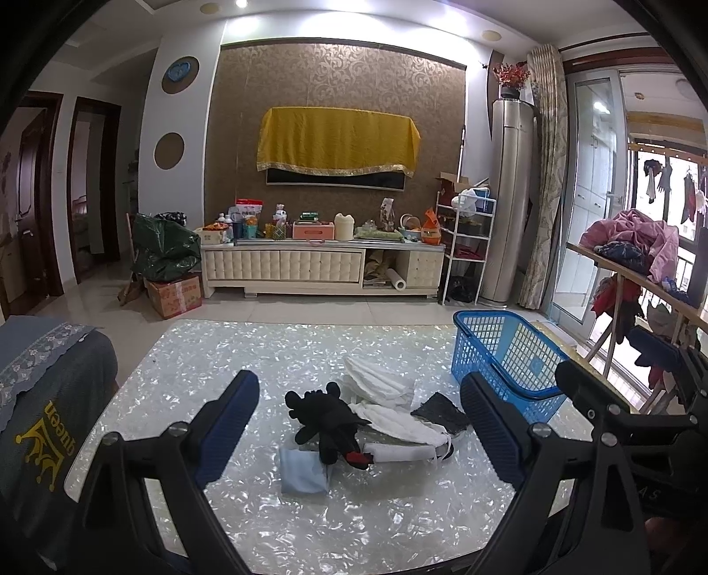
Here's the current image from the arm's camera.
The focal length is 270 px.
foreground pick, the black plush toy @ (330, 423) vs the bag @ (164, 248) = the black plush toy
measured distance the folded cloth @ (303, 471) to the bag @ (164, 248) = 68.1 inches
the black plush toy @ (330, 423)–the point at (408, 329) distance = 16.2 inches
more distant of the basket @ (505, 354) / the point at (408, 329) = the point at (408, 329)
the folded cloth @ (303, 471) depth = 12.1 inches
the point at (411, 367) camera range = 22.2 inches
